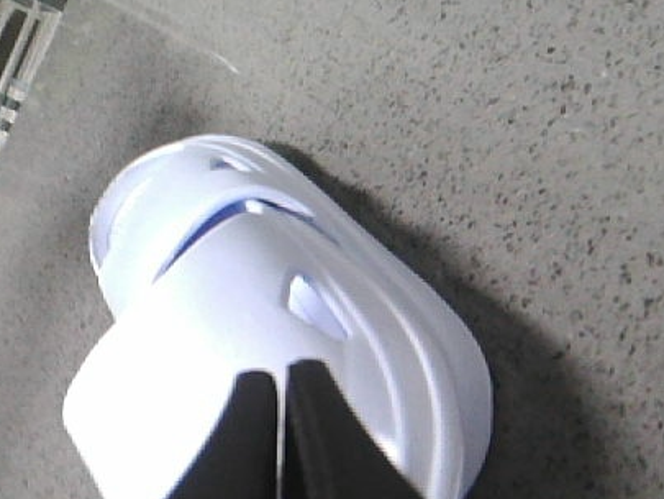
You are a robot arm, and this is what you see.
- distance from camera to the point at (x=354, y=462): 87 mm
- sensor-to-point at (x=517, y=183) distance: 264 mm
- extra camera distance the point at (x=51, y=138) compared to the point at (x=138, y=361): 452 mm
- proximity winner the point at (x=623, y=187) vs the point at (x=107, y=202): The point at (x=623, y=187)
